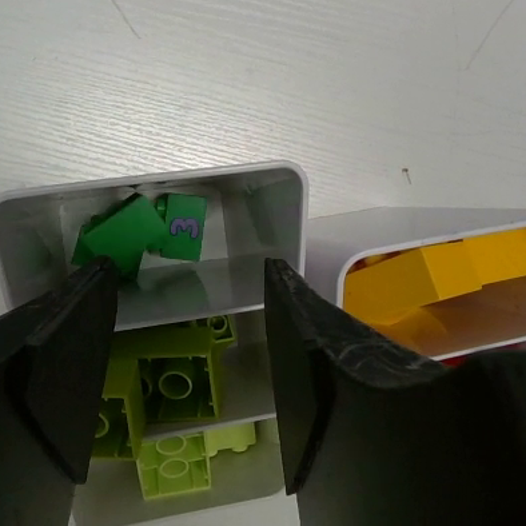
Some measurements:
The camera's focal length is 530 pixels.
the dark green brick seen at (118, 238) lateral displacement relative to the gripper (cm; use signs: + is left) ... 3
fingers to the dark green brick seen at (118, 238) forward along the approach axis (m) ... 0.05
